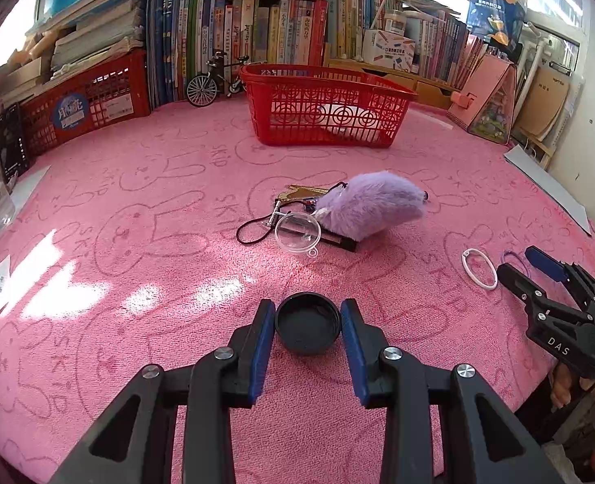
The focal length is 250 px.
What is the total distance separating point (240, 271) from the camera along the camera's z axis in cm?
15.4

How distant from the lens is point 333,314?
0.12m

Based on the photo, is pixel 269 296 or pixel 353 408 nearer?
pixel 353 408

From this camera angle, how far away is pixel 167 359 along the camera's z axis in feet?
0.36

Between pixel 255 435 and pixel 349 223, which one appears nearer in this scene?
pixel 255 435

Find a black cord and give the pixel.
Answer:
(251,233)

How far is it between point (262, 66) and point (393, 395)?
38.9 cm

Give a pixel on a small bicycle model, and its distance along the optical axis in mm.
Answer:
(214, 84), 387 mm

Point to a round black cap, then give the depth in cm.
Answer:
(307, 327), 11.7 cm

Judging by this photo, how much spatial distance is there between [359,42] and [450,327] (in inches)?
24.56

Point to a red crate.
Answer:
(84,107)

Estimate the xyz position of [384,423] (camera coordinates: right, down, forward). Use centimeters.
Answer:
(4.3, 9.1, 9.5)

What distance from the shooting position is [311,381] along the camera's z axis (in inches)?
4.38

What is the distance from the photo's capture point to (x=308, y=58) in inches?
17.04

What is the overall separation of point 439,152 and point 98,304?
1.474 feet

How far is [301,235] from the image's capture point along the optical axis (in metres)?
0.18

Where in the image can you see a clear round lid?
(298, 233)

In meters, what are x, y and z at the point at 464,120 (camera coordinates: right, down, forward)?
(0.418, -0.308, 0.471)

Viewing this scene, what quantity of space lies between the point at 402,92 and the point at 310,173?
0.15 metres

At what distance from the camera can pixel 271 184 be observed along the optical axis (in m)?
0.22

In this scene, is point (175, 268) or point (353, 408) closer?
point (353, 408)

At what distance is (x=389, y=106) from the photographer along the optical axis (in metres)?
0.25

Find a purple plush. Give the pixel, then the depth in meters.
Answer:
[371,208], 0.125 meters
